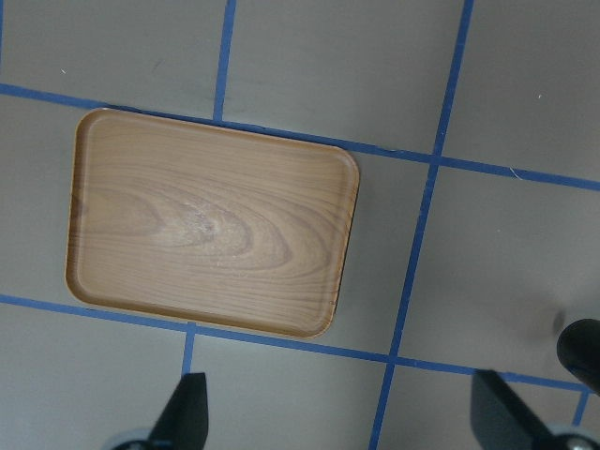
Question: Please estimate how far the tray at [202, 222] lies ahead of the gripper tips along its pointing axis. Answer in a sentence.
Answer: Along the tool axis, the tray sits beyond the tool tip by 33.6 centimeters.

Question: need to line up on the tray, how much each way
Answer in a sentence.
Answer: You point straight at the tray after moving 12.5 centimeters to the left and 2.7 centimeters up.

